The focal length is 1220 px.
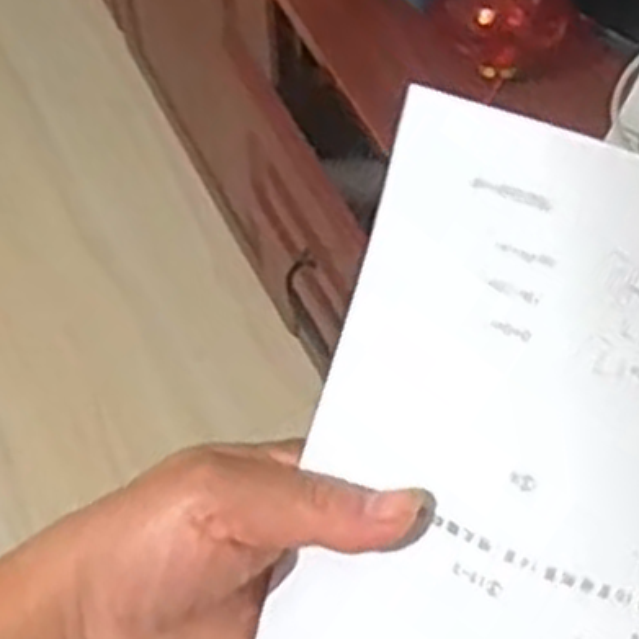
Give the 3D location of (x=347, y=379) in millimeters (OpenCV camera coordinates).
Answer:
(8, 17, 348)

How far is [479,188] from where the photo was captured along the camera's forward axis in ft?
1.06

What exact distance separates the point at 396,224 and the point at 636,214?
0.07 metres

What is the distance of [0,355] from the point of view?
1525 millimetres

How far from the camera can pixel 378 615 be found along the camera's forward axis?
1.148 feet

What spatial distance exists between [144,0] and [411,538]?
3.687 ft

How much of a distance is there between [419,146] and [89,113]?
53.97 inches

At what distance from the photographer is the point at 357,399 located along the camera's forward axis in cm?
34.8

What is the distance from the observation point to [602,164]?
31.7 centimetres

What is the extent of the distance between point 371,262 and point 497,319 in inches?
1.62

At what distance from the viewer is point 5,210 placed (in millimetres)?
1623

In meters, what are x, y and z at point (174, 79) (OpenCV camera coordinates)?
(-0.158, -0.263, 1.343)

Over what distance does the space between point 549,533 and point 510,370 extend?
4.5 cm

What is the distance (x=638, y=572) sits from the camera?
324mm

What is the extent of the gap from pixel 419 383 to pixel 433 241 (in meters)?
0.04

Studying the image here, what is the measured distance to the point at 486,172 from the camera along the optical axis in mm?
321

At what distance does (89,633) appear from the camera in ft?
1.14

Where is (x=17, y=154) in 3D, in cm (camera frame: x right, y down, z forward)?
(-40.1, -22.0, 164.6)
